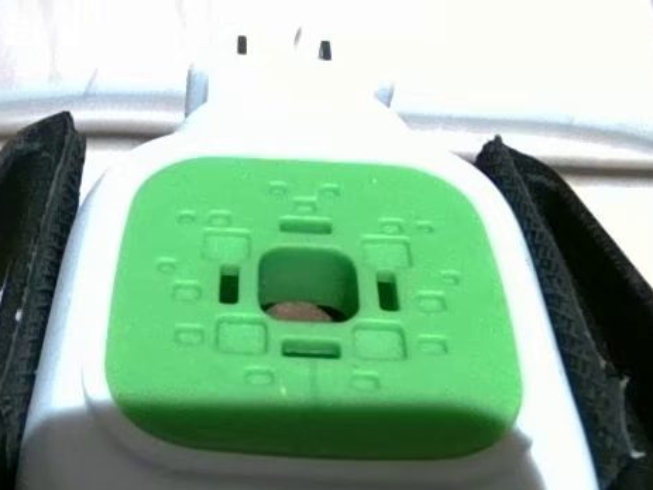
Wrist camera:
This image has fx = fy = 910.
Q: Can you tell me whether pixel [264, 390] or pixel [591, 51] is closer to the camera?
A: pixel [264, 390]
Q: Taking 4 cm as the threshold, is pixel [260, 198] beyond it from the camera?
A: yes
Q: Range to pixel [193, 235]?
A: 8.4 cm
